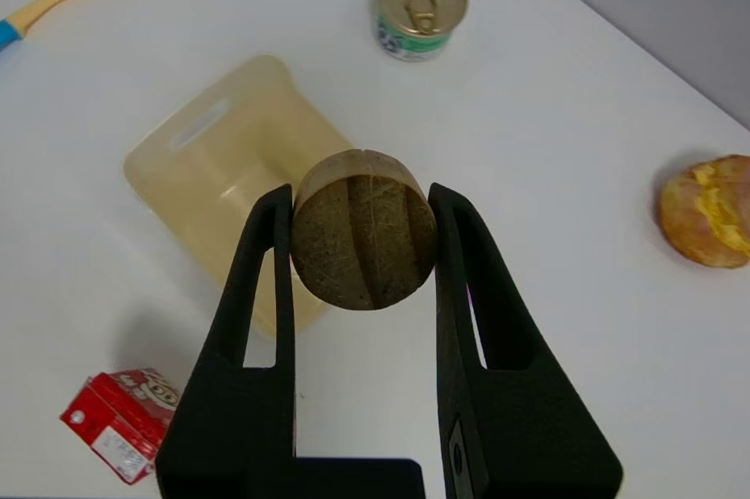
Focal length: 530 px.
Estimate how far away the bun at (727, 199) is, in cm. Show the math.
Real span ≈ 7.4 cm
Edge pixels: (717, 158), (745, 265)
Apparent span = √((745 − 717)² + (265 − 158)²) = 111 px
Distance = focal length × real span / apparent span = 530 × 7.4 / 111 = 35.3 cm
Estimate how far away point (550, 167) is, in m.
0.391
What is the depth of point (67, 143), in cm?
37.7
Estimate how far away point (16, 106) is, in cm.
38.3
